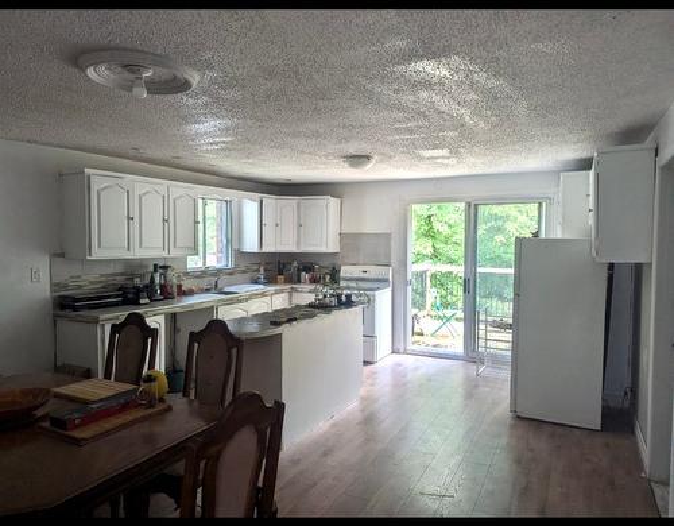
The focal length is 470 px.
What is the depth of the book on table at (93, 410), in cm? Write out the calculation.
Endpoints: (49, 423), (138, 395)
Real size ≈ 39.5 cm
Apparent size = sqrt((138 - 49)^2 + (423 - 395)^2) = 93 px
Distance from the camera = focal length * real size / apparent size = 470 * 39.5 / 93 = 199.6 cm
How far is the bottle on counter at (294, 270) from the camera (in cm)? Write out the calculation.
Endpoints: (295, 259), (295, 283)
Real size ≈ 34.1 cm
Apparent size = 283 - 259 = 24 px
Distance from the camera = focal length * real size / apparent size = 470 * 34.1 / 24 = 667.8 cm
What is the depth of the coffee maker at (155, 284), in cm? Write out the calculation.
Endpoints: (154, 263), (156, 300)
Real size ≈ 36.1 cm
Apparent size = sqrt((156 - 154)^2 + (300 - 263)^2) = 37 px
Distance from the camera = focal length * real size / apparent size = 470 * 36.1 / 37 = 458.6 cm
